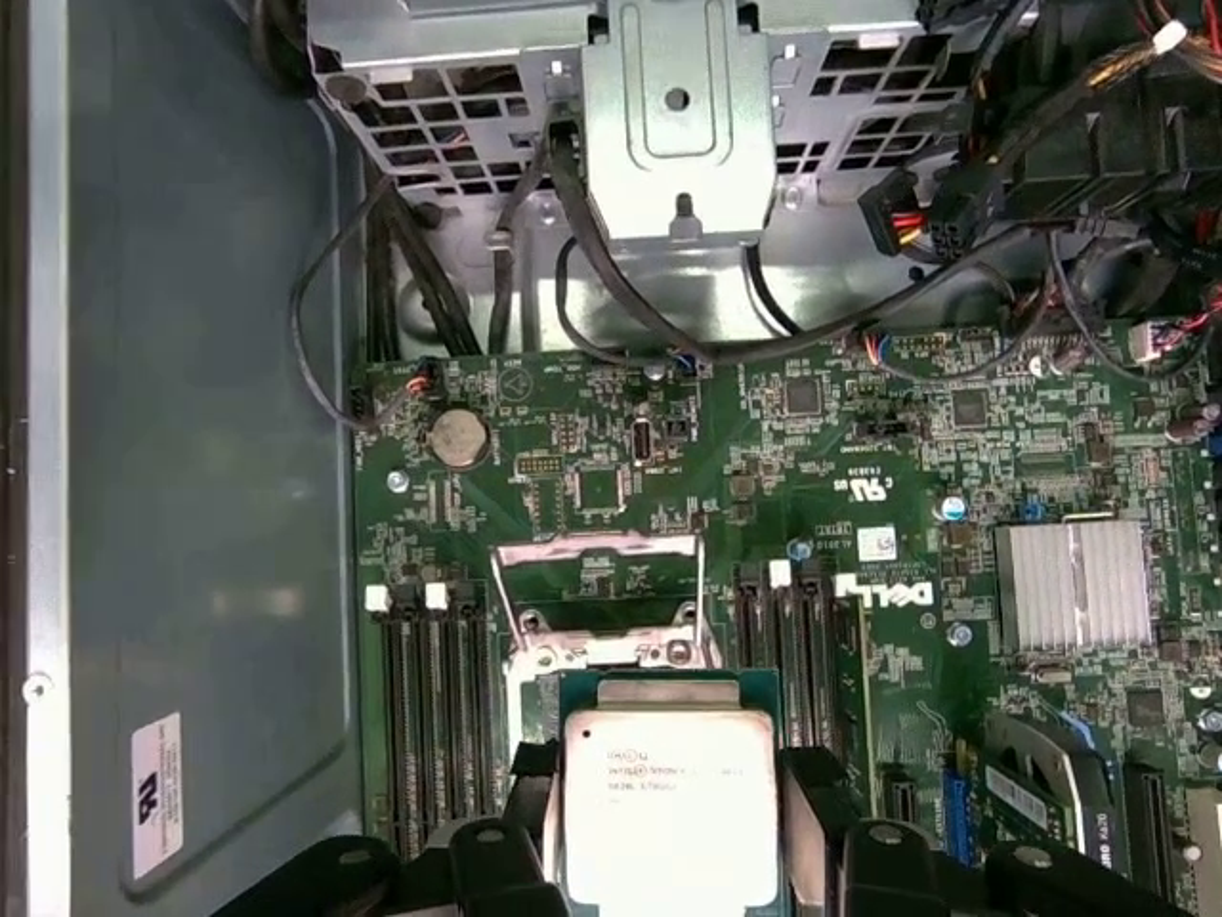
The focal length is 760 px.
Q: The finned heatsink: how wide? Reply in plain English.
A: A grasp on the finned heatsink requires a jaw opening of about 1.8 in.
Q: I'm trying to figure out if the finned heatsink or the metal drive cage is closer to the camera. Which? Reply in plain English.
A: Measured from the camera, the closer of the finned heatsink and the metal drive cage is the metal drive cage.
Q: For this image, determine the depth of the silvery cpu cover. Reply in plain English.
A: The distance from the camera to the silvery cpu cover is 8.5 in.
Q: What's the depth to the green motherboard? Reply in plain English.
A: From the viewpoint of this photo, the green motherboard is 10.4 in away.
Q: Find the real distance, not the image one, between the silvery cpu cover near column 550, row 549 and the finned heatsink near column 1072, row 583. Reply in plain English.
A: The Euclidean distance from the silvery cpu cover to the finned heatsink measures 6.9 in.
